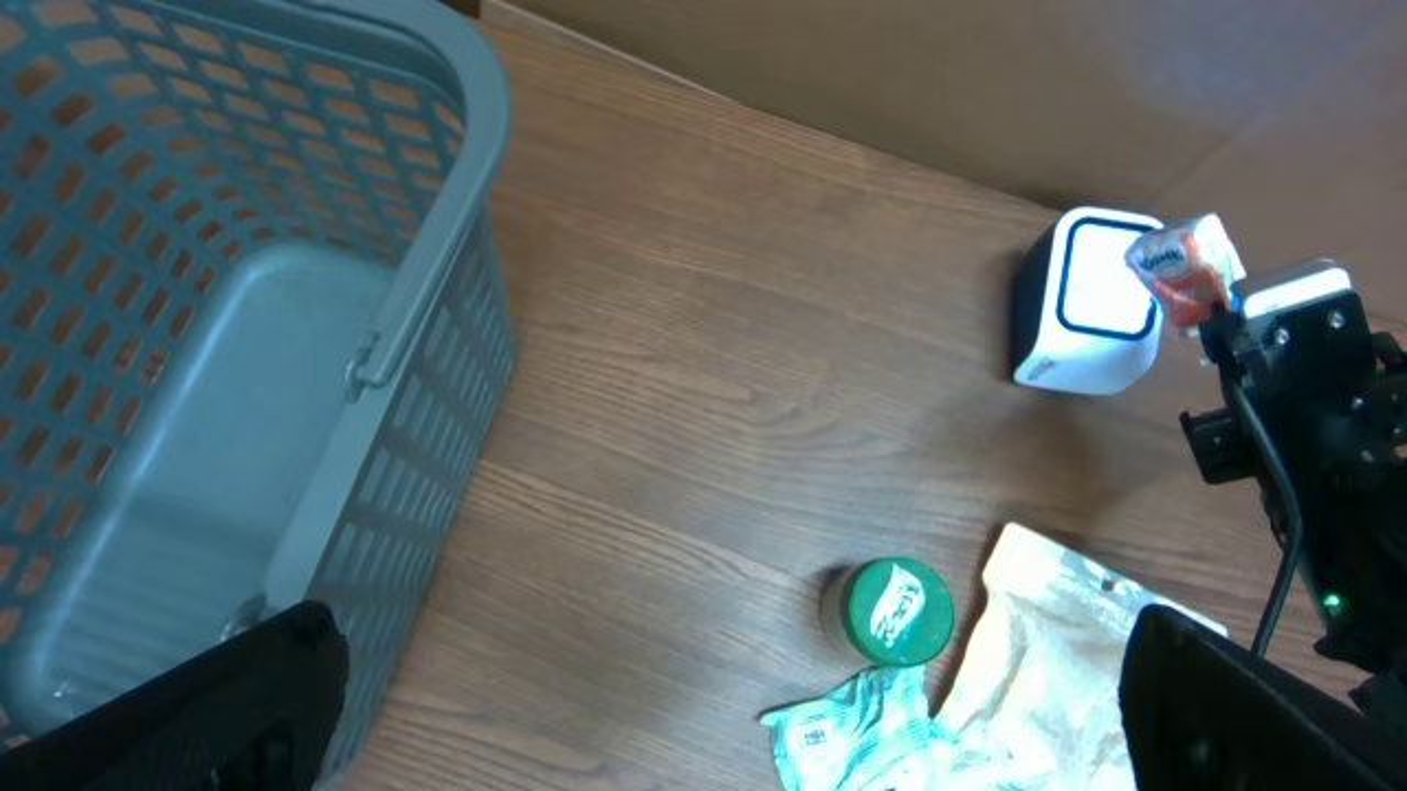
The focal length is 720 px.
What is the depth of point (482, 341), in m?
0.42
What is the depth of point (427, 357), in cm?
33.7
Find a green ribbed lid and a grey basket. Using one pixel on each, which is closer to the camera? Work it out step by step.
Green ribbed lid: pixel (895, 605), depth ≈ 43.4 cm
Grey basket: pixel (256, 348), depth ≈ 53.1 cm
Depths: 43.4 < 53.1
Closer: green ribbed lid
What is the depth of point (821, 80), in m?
0.61
